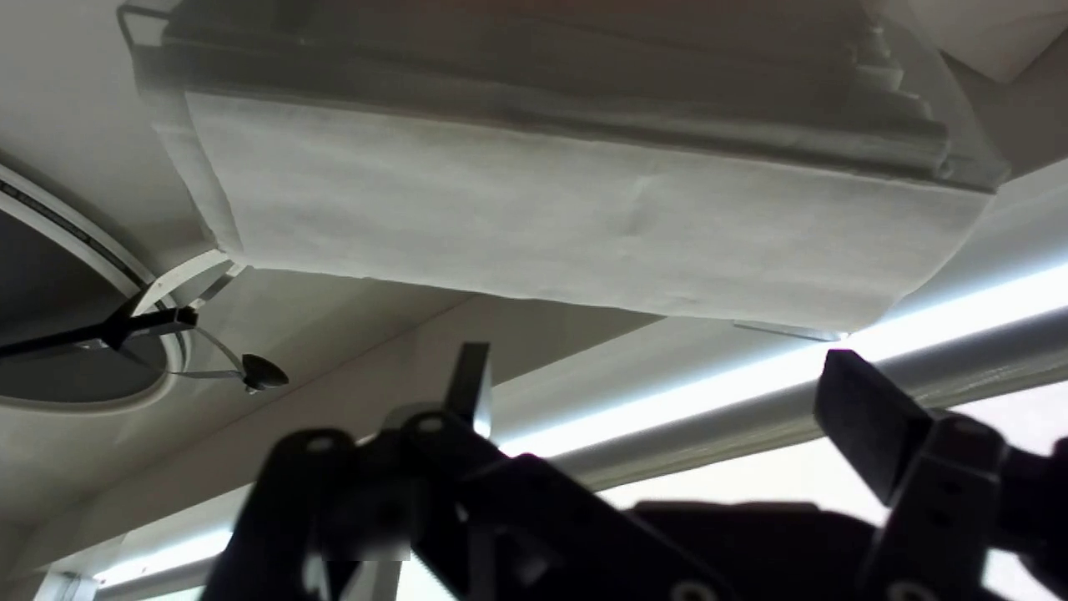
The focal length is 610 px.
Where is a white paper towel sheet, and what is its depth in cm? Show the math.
Location: (387, 197)
Edge pixels: (218, 177), (940, 265)
Size in the image = √((940 − 218)² + (265 − 177)²) = 727 px
Actual size ≈ 23.4 cm
Distance = focal length × actual size / size in the image = 610 × 23.4 / 727 = 19.6 cm
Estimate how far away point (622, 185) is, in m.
0.185
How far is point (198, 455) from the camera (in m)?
0.808
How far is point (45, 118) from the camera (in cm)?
40.9
